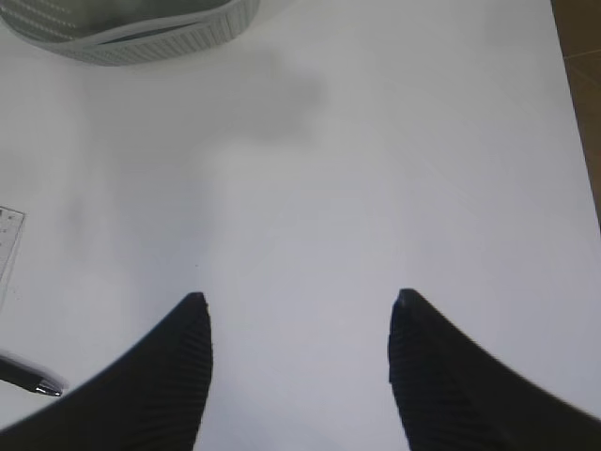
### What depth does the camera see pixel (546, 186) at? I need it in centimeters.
33.9 cm

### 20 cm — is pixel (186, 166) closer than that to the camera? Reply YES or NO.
NO

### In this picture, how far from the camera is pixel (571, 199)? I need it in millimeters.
340 mm

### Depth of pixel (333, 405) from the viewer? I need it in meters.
0.342 m

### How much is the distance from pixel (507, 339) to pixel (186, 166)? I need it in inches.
10.5 in

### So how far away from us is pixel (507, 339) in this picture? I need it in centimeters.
34.3 cm

